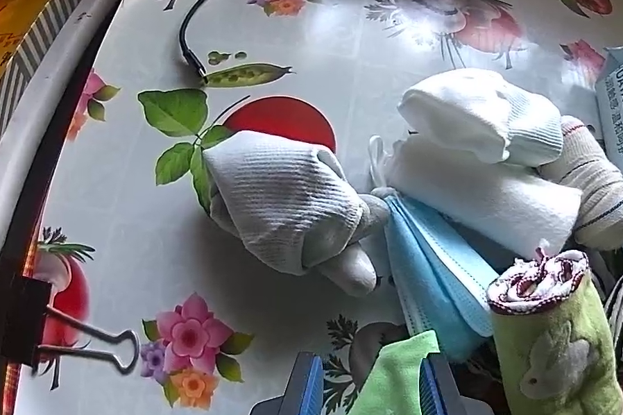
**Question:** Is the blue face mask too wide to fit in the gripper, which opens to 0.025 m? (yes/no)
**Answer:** yes

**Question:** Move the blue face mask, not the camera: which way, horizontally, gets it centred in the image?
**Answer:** left

